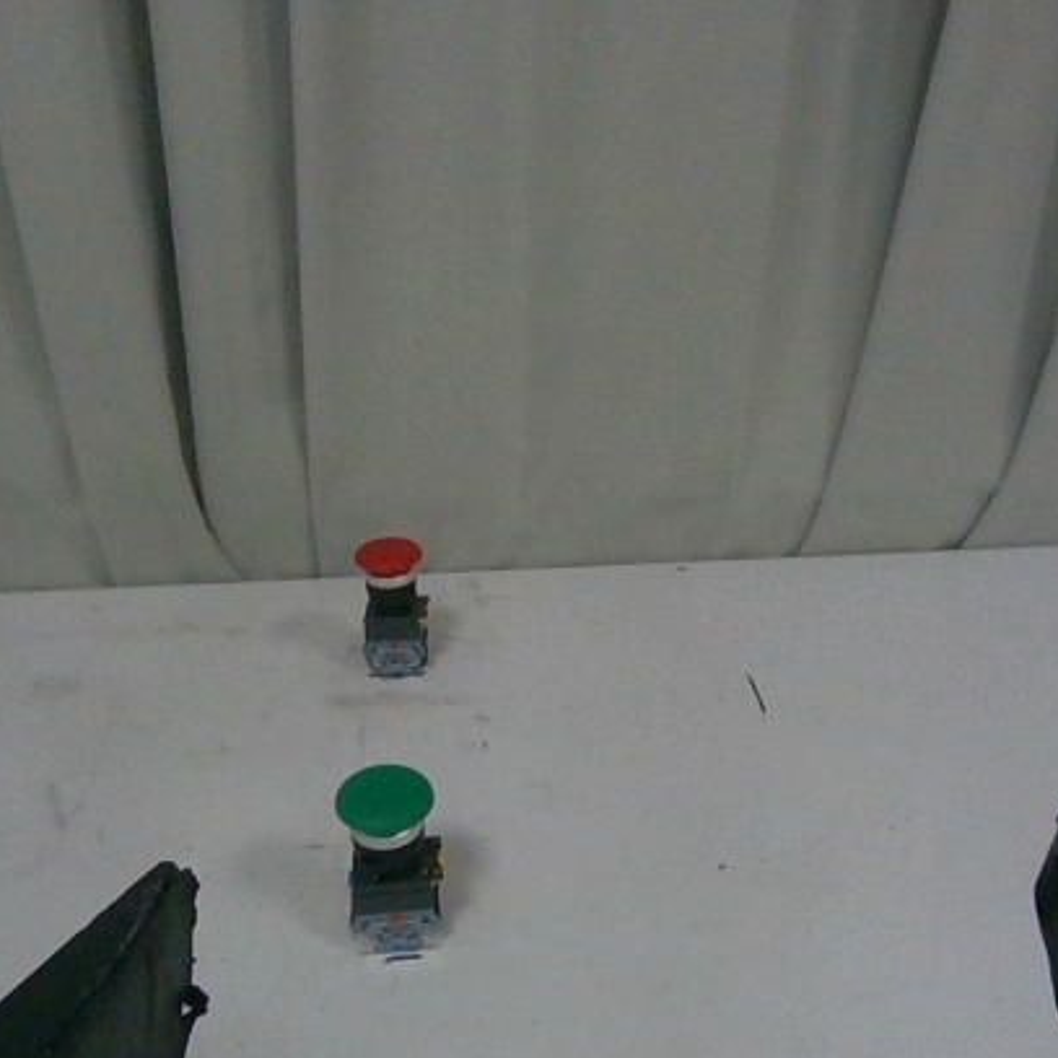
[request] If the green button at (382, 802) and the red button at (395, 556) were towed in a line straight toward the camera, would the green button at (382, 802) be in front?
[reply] yes
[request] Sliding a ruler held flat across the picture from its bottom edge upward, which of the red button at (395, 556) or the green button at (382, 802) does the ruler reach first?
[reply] the green button
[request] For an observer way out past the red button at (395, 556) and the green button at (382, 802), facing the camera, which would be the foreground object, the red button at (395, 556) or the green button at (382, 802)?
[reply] the red button
